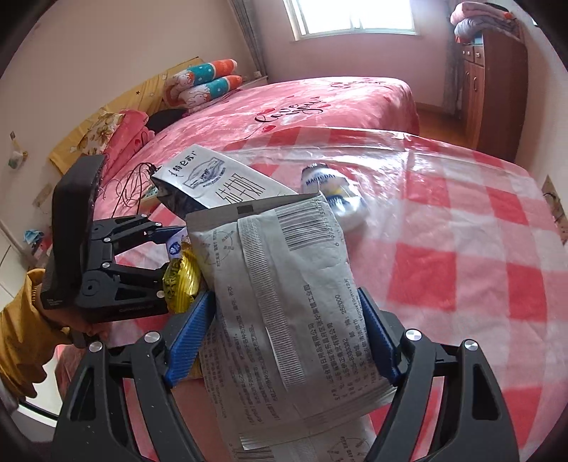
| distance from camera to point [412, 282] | 14.3 cm |
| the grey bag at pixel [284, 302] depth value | 9.4 cm |
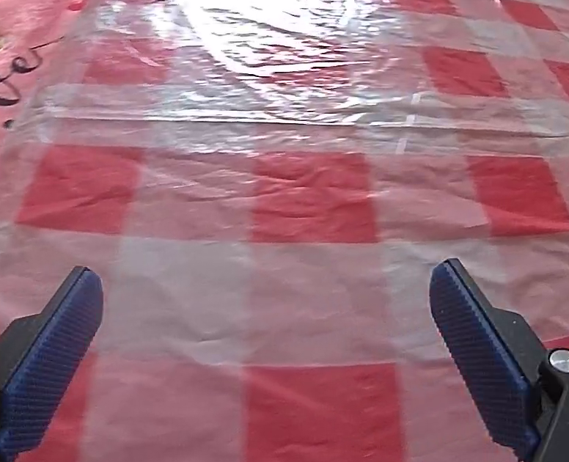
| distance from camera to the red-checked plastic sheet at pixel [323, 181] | 21.6 cm |
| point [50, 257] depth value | 18.1 cm |
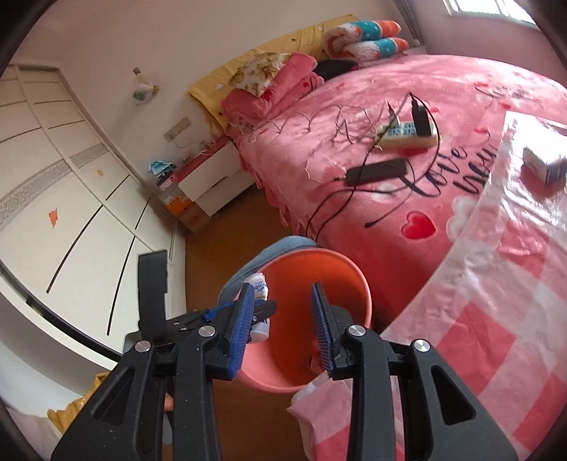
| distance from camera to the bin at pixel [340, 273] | 31.4 cm |
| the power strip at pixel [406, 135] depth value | 42.4 cm |
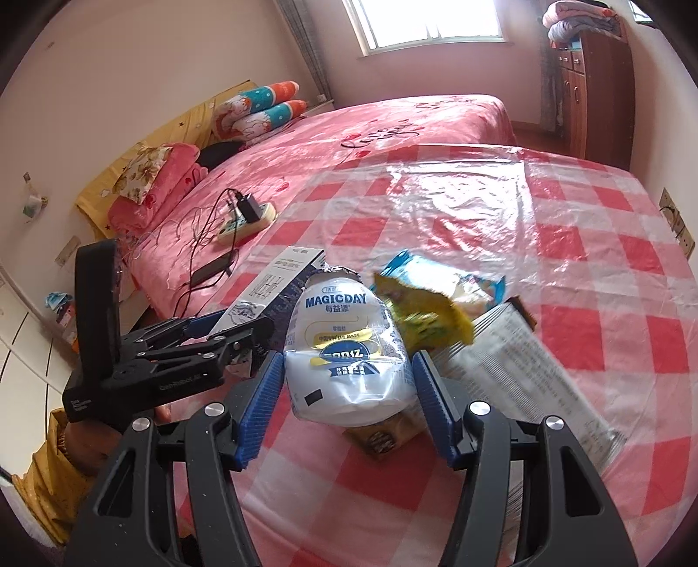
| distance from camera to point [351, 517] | 12.2 cm |
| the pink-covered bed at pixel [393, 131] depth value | 85.3 cm |
